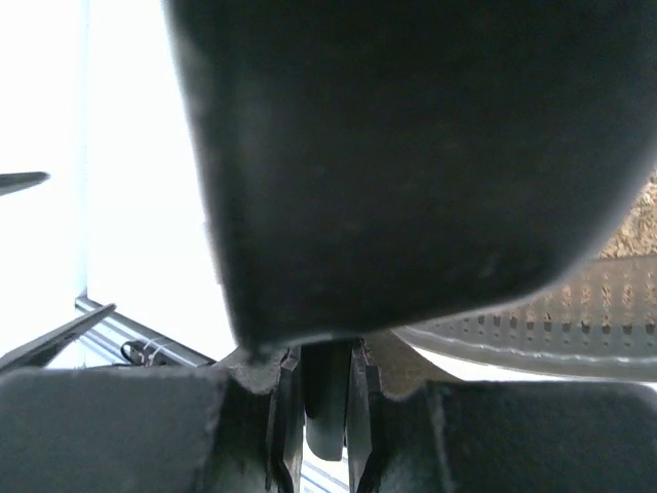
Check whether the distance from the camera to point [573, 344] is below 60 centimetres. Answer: yes
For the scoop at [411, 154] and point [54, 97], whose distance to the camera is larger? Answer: point [54, 97]
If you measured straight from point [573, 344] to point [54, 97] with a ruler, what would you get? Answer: 80.8 centimetres
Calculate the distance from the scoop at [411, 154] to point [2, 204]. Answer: 80.3 centimetres
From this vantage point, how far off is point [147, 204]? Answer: 60.0 centimetres
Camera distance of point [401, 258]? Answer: 6.3 centimetres
